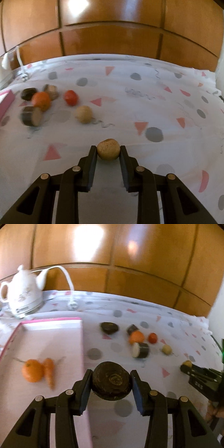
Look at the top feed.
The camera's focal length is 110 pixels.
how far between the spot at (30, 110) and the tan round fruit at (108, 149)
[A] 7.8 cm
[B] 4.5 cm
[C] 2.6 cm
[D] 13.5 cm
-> D
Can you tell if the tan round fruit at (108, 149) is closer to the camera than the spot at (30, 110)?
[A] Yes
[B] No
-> A
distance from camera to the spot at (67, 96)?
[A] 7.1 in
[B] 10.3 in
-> A
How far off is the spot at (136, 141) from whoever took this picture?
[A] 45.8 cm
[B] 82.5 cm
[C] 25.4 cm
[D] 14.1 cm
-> D
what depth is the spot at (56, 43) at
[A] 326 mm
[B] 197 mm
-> A
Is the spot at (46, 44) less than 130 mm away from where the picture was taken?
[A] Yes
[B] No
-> B
